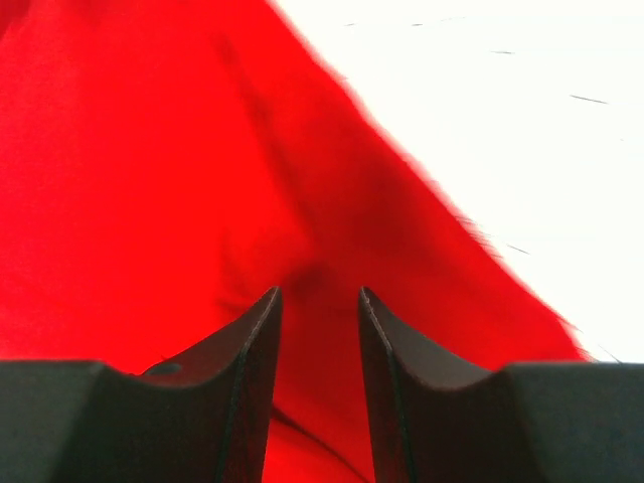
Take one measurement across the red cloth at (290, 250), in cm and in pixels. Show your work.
Actual size ≈ 16.4 cm
Edge pixels: (290, 30), (290, 416)
Size in pixels = 416 - 30 = 386 px
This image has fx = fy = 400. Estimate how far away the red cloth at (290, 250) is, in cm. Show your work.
Depth = focal length × actual size / size in pixels = 400 × 16.4 / 386 = 17.0 cm
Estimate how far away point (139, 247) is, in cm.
18.6
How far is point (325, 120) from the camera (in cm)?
15.9
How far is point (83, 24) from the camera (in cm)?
18.2
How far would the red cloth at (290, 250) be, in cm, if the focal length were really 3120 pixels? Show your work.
Depth = focal length × actual size / size in pixels = 3120 × 16.4 / 386 = 132.6 cm
